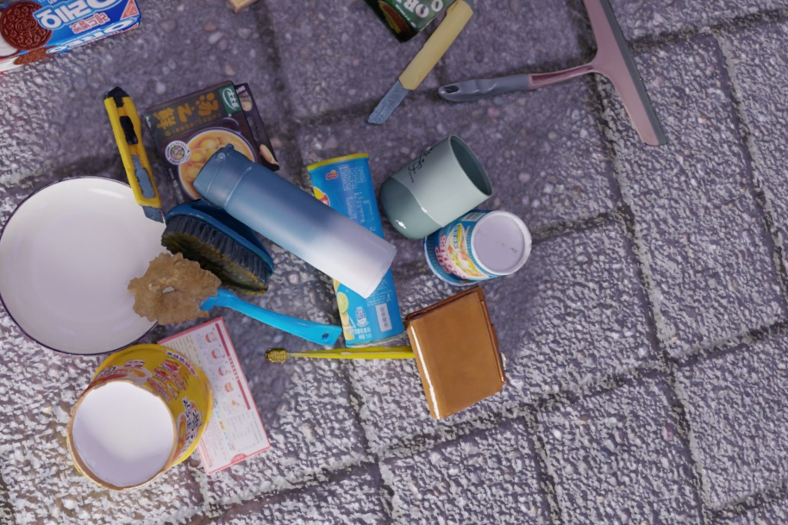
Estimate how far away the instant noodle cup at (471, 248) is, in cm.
90.4
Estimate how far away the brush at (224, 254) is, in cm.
86.0
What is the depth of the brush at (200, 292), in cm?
85.2
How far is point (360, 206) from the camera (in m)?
0.860
